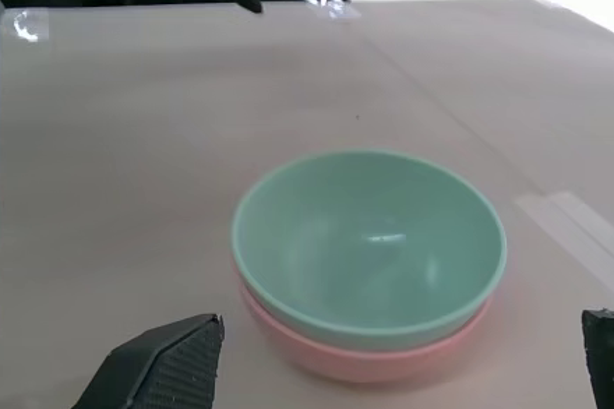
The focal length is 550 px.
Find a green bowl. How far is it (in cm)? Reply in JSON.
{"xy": [369, 249], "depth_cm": 33.7}
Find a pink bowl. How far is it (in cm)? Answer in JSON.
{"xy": [325, 360], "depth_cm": 25.6}
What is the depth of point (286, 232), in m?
0.312
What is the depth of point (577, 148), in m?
0.522
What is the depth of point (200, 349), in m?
0.089
